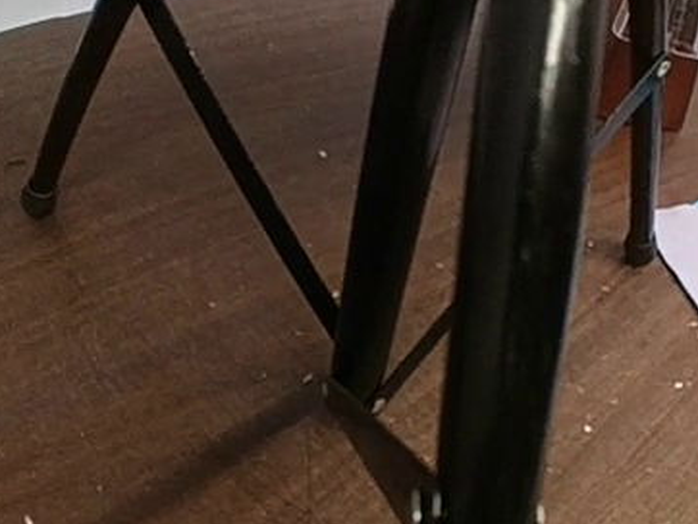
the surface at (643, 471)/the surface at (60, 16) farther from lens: surface at (60, 16)
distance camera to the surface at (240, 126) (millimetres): 386
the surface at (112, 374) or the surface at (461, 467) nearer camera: surface at (461, 467)
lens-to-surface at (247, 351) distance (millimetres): 263
